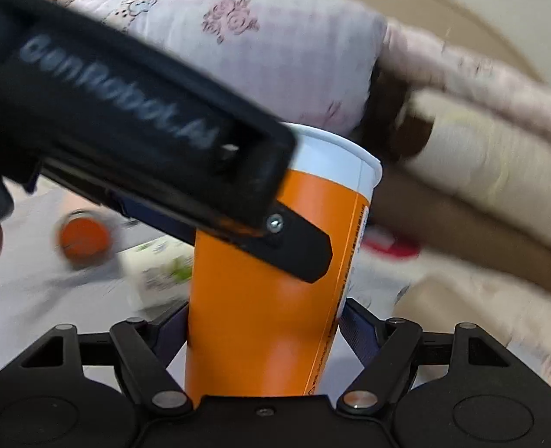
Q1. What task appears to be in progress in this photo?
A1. The gripper appears to be picking up or moving an object among several scattered items.

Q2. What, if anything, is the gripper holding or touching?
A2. An orange cup-like object with a white rim

Q3. What's the camera depth reading for the spot at pixel <301, 364> in metres? Answer in a sentence.
A3. Along the camera's viewing axis, the spot at pixel <301, 364> is 0.11 m out.

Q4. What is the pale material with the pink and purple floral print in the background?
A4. It appears to be patterned fabric.

Q5. Determine the distance from the spot at pixel <292, 308> to the spot near <458, 301>. Report lengths in metres. Answer in a sentence.
A5. The spot at pixel <292, 308> and the spot near <458, 301> sit about 0.21 m from each other.

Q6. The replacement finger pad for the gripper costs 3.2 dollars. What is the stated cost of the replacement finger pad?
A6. 3.2 dollars

Q7. Can you measure the spot at pixel <301, 364> to the spot at pixel <431, 307> in metres? Answer in a sentence.
A7. The spot at pixel <431, 307> lies at a distance from the spot at pixel <301, 364> of about 0.19 m.

Q8. I need to know: is the spot near <458, 301> over 0.1 m from the camera? Answer yes or no.
A8. yes

